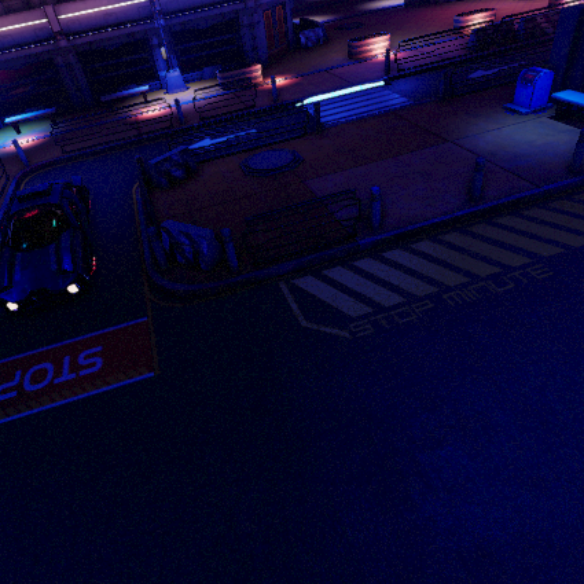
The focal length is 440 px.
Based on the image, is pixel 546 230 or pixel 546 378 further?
pixel 546 230

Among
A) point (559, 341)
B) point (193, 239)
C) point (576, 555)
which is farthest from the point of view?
point (193, 239)

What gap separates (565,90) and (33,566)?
62.9 feet

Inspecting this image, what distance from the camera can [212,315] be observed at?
940 centimetres

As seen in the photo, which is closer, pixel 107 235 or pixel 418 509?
pixel 418 509

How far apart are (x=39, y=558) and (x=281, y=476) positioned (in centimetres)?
352

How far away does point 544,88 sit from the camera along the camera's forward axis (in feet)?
50.1

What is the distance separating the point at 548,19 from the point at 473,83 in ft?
25.1

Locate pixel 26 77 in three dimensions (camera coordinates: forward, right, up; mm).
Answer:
(23157, -14072, 11255)

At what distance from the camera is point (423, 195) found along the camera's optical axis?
39.4 feet

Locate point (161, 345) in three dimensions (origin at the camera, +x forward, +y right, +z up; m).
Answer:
(8.82, -2.69, -1.12)

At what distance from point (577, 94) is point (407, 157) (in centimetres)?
548

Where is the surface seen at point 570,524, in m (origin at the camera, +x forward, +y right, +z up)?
(5.47, 3.43, -2.88)

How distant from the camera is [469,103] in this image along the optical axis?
1706cm

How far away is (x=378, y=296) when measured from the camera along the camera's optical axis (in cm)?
930

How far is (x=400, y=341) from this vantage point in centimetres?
821

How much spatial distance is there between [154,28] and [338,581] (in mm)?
26427

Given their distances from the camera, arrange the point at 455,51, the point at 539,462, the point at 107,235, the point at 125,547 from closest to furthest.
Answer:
the point at 125,547, the point at 539,462, the point at 107,235, the point at 455,51

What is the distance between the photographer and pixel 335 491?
6.07 meters

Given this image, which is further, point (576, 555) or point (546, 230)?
point (546, 230)

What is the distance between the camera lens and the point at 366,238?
10.7m

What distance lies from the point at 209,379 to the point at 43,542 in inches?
137

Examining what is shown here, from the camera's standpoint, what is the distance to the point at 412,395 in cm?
724
